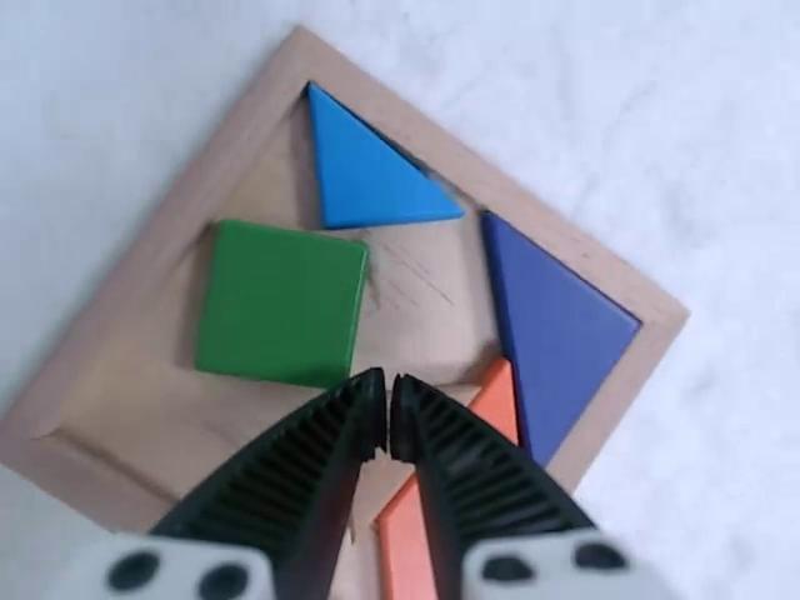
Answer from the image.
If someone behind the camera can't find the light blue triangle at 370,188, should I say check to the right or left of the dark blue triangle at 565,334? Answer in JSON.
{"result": "left"}
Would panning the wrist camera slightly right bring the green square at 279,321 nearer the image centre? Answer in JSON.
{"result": "no"}
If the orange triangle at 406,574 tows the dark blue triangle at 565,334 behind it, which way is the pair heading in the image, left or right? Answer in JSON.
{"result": "left"}
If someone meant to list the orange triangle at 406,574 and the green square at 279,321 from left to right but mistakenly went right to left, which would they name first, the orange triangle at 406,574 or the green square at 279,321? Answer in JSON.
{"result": "the orange triangle"}
